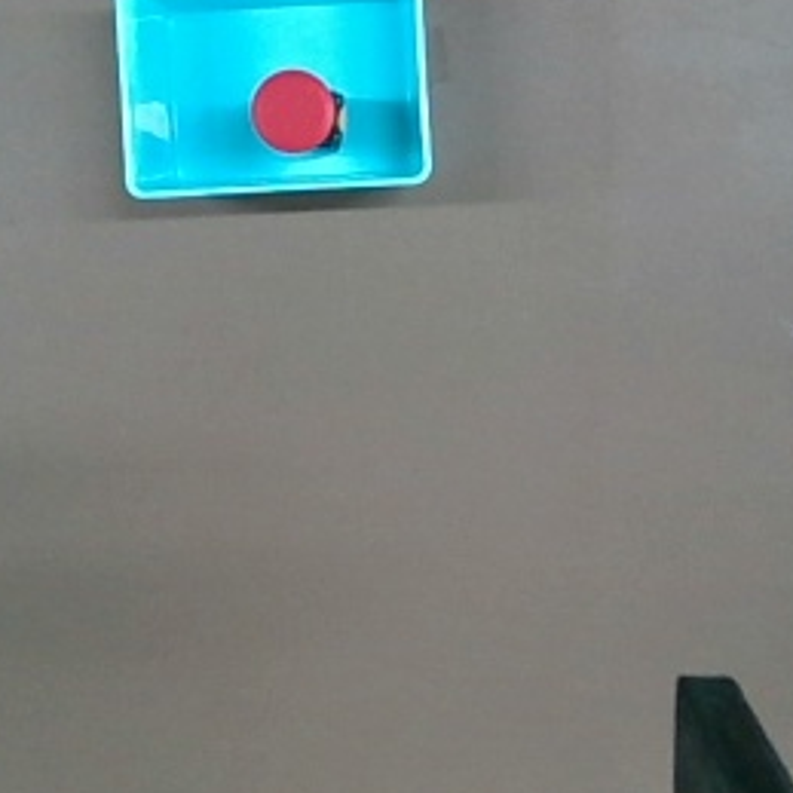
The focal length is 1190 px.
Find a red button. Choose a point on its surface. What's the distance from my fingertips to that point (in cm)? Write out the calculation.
Where the fingertips would meet: at (333, 710), depth ≈ 16.4 cm
Red button: at (292, 111), depth ≈ 54.8 cm
Ahead = object depth - fingertip depth = 54.8 - 16.4 = 38.4 cm
Right of the fingertips ≈ -4.3 cm
Down from the fingertips ≈ -13.1 cm
Distance = sqrt(ahead^2 + right^2 + down^2) = sqrt(38.4^2 + (-4.3)^2 + (-13.1)^2) = 40.8 cm
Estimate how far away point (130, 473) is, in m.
0.633
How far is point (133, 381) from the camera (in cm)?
63.2
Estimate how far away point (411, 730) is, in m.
0.635
